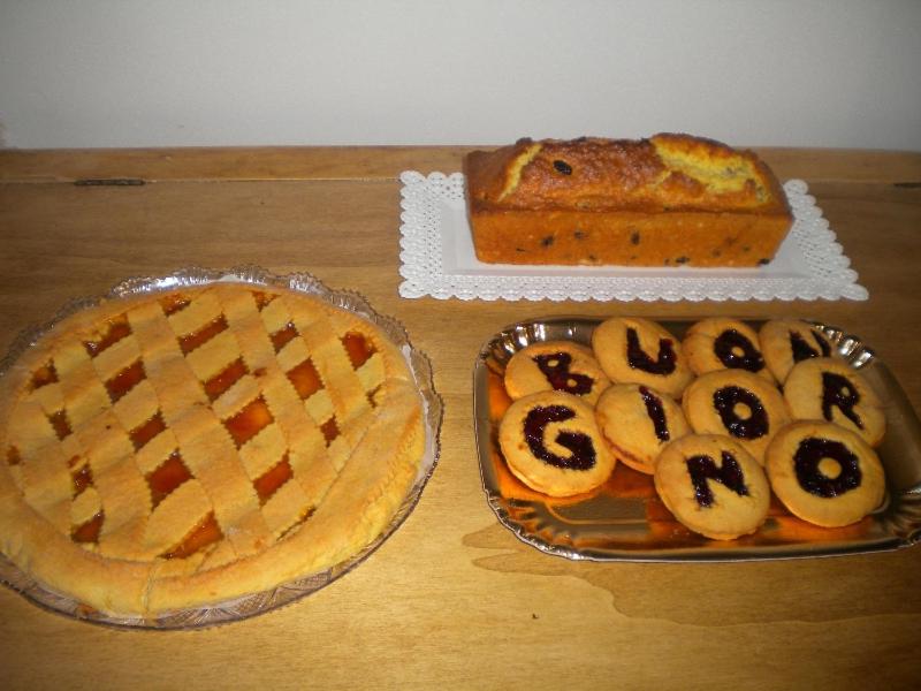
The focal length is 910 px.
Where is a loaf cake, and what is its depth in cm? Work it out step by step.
Pixel: (625, 203)
Edges: (469, 198), (789, 207)
Size in the image = sqrt((789 - 469)^2 + (207 - 198)^2) = 320 px
Real size: about 24.3 cm
Distance = focal length * real size / size in the image = 910 * 24.3 / 320 = 69.1 cm
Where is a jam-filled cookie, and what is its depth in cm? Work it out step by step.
Pixel: (713, 486)
Edges: (662, 452), (763, 521)
Size in the image = sqrt((763 - 662)^2 + (521 - 452)^2) = 122 px
Real size: about 7.5 cm
Distance = focal length * real size / size in the image = 910 * 7.5 / 122 = 55.9 cm
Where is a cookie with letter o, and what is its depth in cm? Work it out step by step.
Pixel: (824, 473)
Edges: (770, 443), (881, 503)
Size in the image = sqrt((881 - 770)^2 + (503 - 443)^2) = 126 px
Real size: about 7.9 cm
Distance = focal length * real size / size in the image = 910 * 7.9 / 126 = 57.1 cm
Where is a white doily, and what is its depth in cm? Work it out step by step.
Pixel: (472, 278)
Edges: (403, 250), (855, 274)
Size in the image = sqrt((855 - 403)^2 + (274 - 250)^2) = 453 px
Real size: about 35.6 cm
Distance = focal length * real size / size in the image = 910 * 35.6 / 453 = 71.5 cm
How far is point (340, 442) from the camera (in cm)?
57.6
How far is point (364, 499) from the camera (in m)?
0.544
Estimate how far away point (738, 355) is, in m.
0.630
